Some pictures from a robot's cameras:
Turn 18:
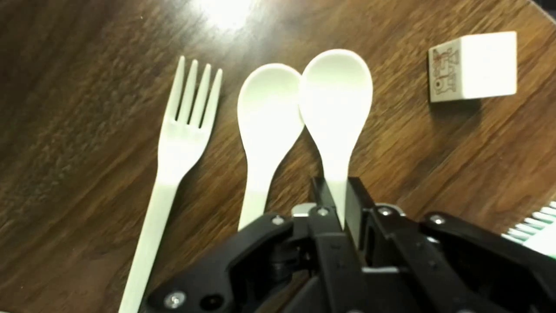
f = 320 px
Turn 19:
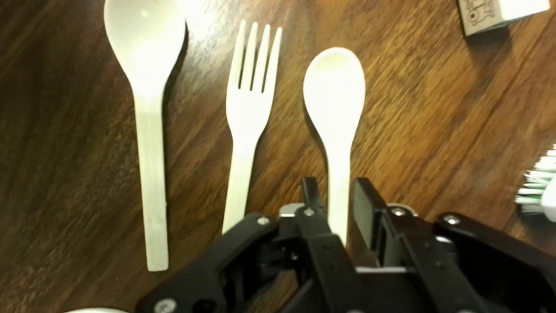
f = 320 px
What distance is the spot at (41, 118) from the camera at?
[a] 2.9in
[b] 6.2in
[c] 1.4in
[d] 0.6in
[b]

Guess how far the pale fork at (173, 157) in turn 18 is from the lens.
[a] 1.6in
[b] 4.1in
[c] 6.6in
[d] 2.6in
[c]

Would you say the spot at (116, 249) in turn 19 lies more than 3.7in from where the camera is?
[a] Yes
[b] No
[a]

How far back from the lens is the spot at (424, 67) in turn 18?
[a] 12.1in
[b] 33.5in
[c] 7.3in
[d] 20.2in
[c]

